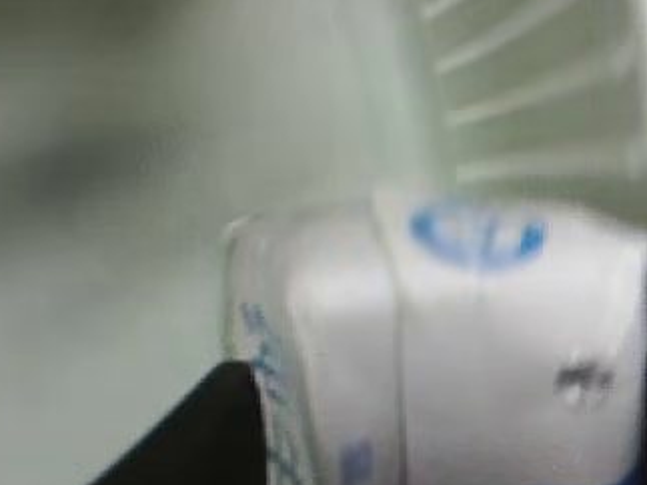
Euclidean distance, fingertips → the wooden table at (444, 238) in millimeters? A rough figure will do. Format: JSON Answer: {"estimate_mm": null}
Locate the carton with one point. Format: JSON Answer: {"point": [447, 453]}
